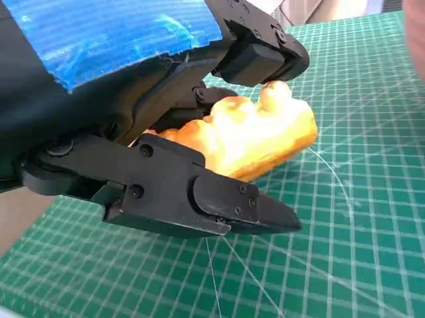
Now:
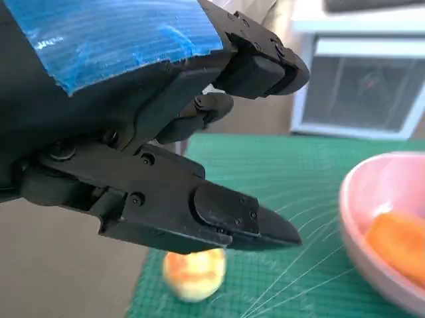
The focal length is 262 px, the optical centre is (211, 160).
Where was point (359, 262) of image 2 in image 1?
out of view
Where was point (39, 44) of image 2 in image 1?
moved
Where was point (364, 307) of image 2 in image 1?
out of view
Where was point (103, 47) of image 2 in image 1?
moved
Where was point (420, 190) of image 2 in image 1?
out of view
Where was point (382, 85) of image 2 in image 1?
out of view
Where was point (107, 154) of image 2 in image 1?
on the gripper
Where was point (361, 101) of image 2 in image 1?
out of view
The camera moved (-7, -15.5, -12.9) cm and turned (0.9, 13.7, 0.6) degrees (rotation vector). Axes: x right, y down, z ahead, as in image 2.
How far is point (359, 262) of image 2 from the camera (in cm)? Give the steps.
Match in image 1: out of view, so can't triangulate
Depth ≈ 25.6 cm
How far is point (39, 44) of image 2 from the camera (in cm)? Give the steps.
Match in image 1: it moved, so can't triangulate
Depth ≈ 5.0 cm
